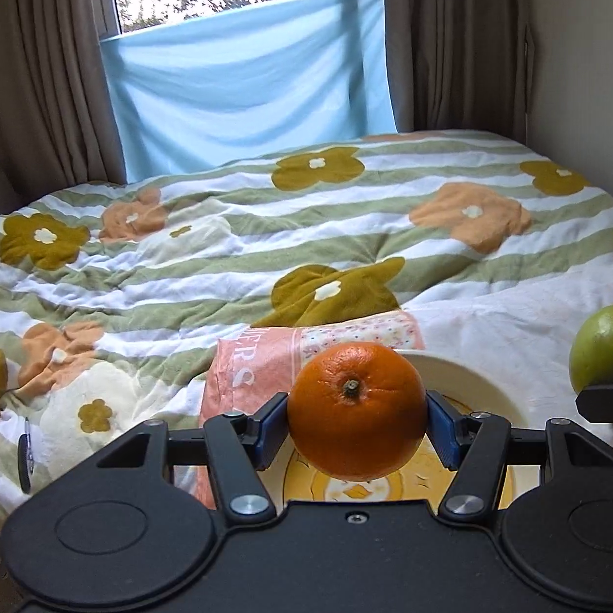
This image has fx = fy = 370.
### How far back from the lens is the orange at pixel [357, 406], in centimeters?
11.7

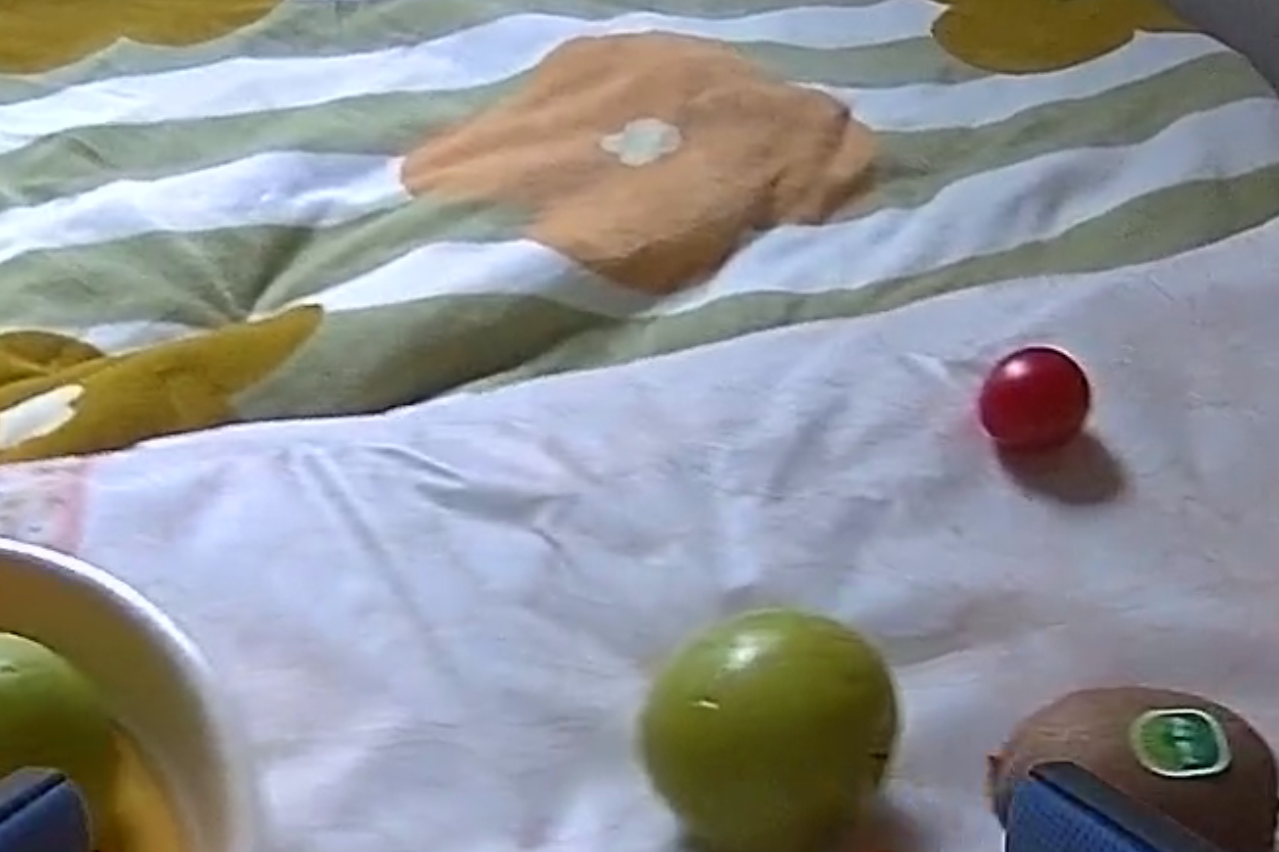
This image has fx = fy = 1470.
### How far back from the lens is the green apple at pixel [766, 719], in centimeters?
28.6

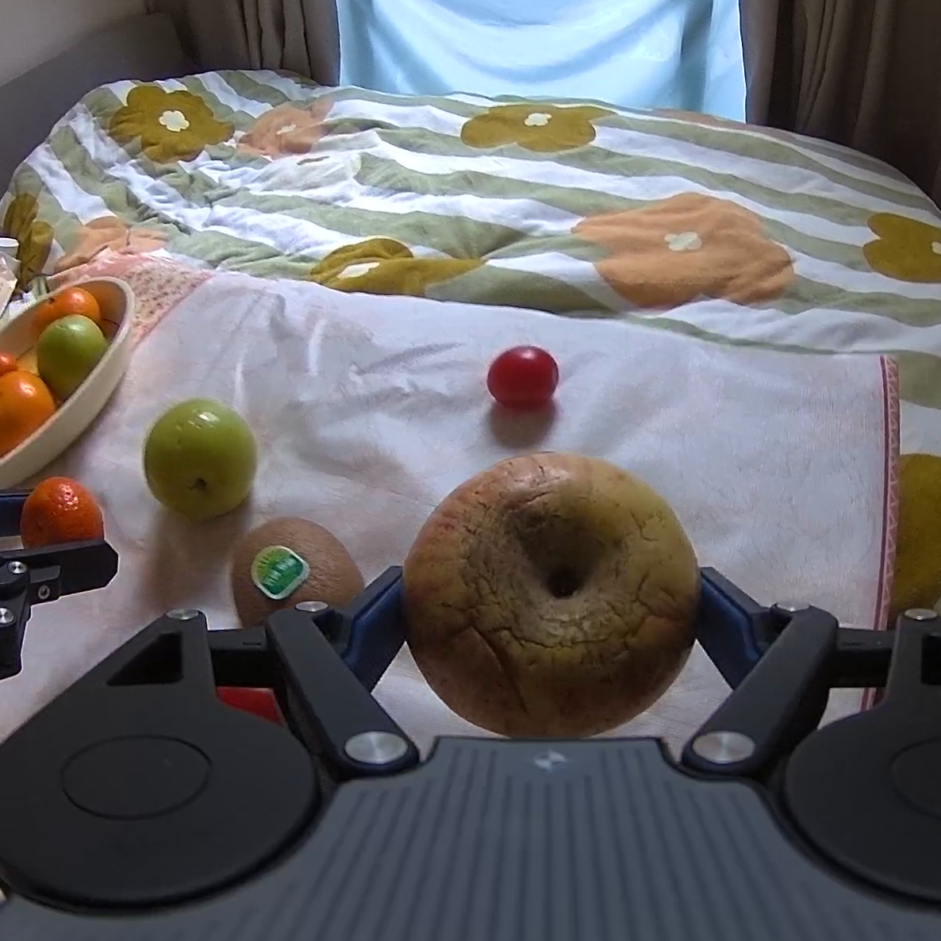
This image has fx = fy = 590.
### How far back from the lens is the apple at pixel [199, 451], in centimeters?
21.5

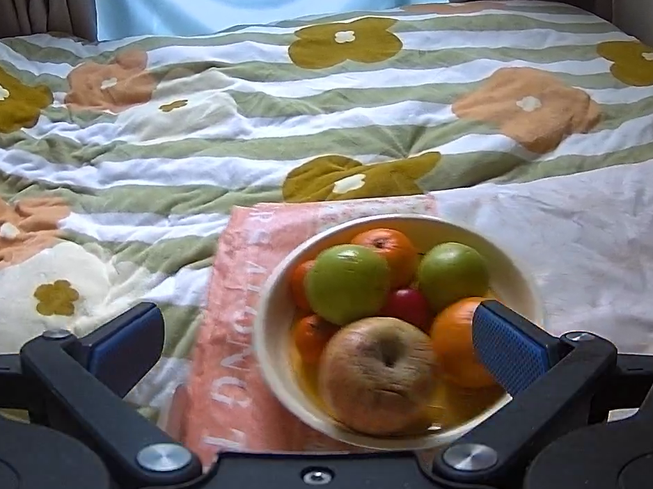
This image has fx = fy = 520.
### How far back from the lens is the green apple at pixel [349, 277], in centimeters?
31.9

